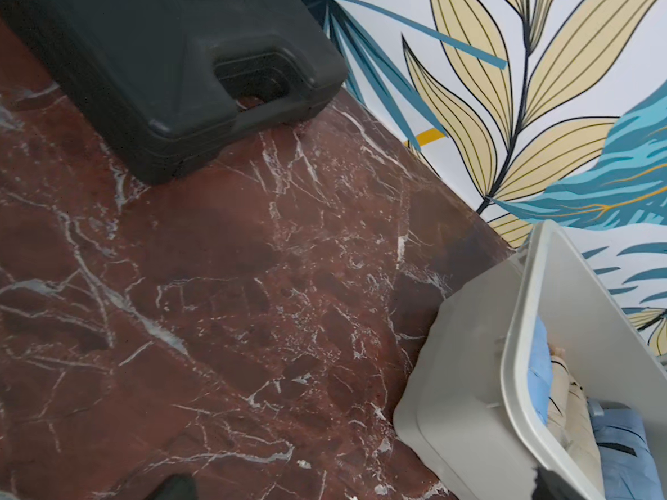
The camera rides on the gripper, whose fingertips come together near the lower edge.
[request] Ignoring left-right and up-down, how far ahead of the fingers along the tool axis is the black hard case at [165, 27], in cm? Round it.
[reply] 24 centimetres.
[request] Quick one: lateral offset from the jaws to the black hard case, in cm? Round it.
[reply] 13 centimetres to the left.
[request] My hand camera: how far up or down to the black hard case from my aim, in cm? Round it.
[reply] 11 centimetres up.
